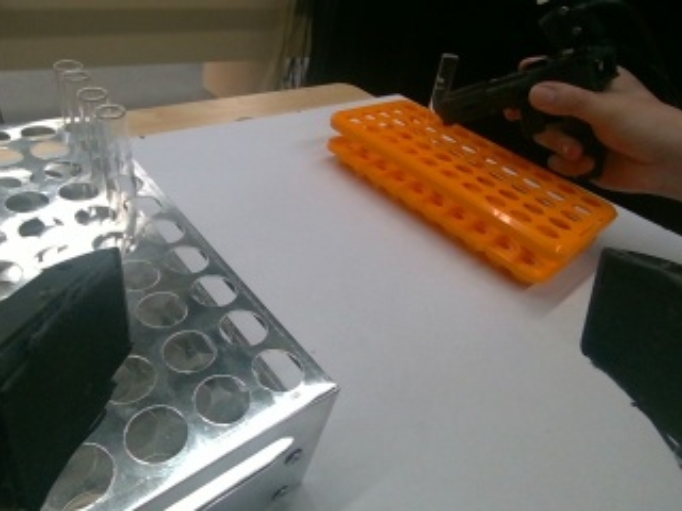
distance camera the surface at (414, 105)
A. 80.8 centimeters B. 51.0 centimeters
B
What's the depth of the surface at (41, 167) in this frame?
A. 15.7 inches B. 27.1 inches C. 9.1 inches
C
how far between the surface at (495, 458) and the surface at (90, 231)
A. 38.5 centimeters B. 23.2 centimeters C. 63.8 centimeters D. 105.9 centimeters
B
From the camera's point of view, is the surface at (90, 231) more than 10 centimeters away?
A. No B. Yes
B
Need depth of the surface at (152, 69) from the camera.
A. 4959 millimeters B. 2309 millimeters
B
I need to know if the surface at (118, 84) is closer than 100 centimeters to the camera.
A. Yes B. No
B
